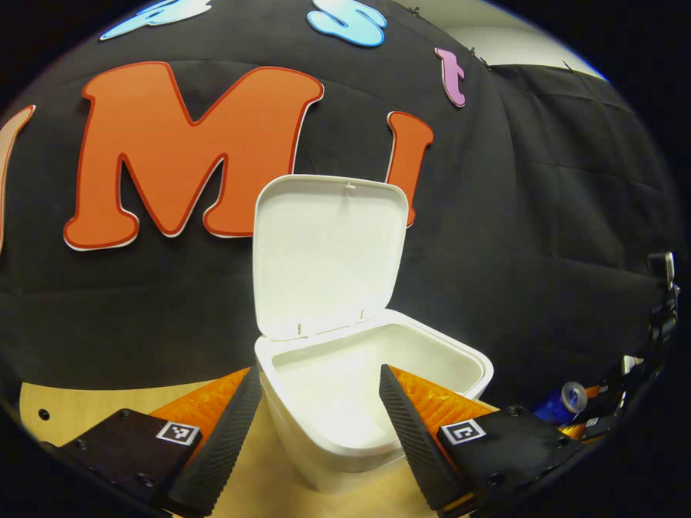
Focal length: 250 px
closer: the spot at column 320, row 237 or the spot at column 437, row 389:
The spot at column 437, row 389.
the spot at column 469, row 159 camera depth:
628 millimetres.
the spot at column 485, row 285 farther than the spot at column 400, row 235 by:
372 millimetres.
the spot at column 248, row 323 depth value:
405 millimetres.
dist the spot at column 437, row 389 to the spot at column 252, row 155:
354 millimetres.
the spot at column 252, row 155 depth value:
295 millimetres.
